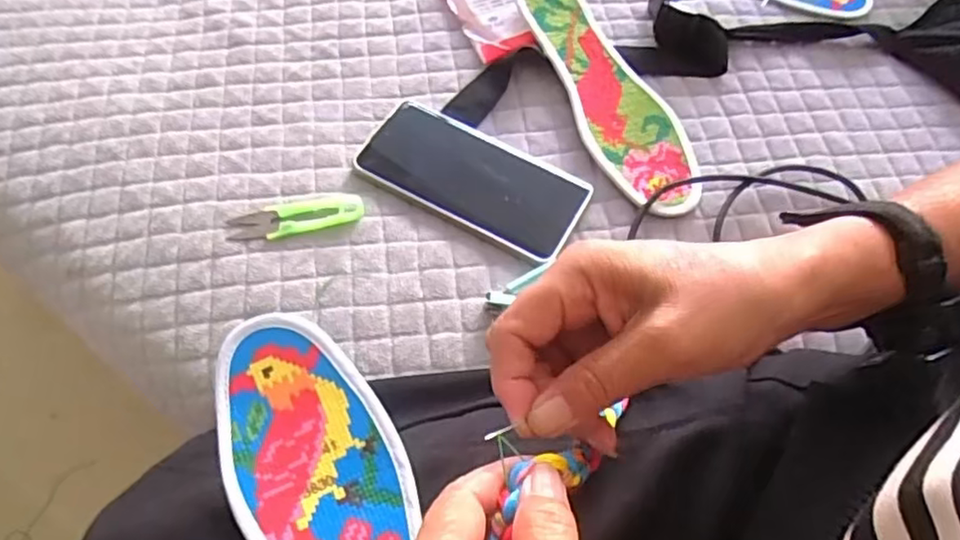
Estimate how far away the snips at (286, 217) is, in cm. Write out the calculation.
Edges: (227, 237), (364, 209)
Real span across the line of sight ≈ 9.7 cm
Apparent span = √((364 - 227)² + (237 - 209)²) = 140 px
Focal length ≈ 650 px
Depth = focal length × real span / apparent span = 650 × 9.7 / 140 = 45.0 cm
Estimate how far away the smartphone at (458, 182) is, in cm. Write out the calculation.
Edges: (376, 129), (573, 230)
Real span across the line of sight ≈ 16.0 cm
Apparent span = √((573 - 376)² + (230 - 129)²) = 221 px
Depth = focal length × real span / apparent span = 650 × 16.0 / 221 = 47.1 cm
